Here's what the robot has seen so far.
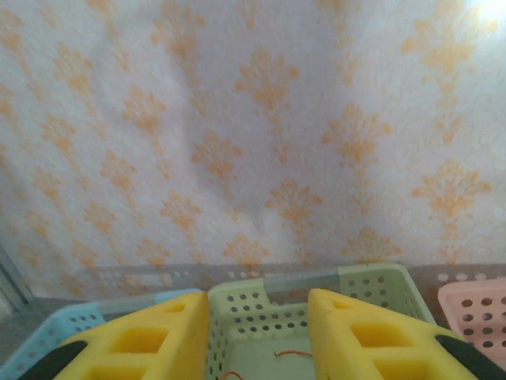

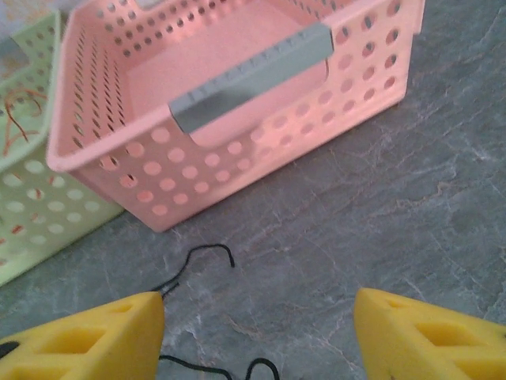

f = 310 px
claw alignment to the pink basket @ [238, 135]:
Left 10 mm, up 25 mm.
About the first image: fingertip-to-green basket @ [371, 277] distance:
252 mm.
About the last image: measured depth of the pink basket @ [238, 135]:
167 mm.
